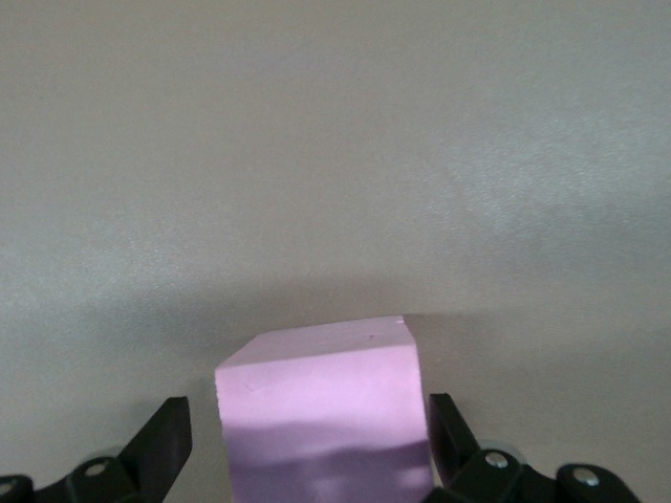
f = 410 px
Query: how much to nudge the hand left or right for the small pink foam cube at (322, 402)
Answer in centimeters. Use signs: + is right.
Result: +0.6
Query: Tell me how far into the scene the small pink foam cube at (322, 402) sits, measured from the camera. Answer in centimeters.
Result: 11.4
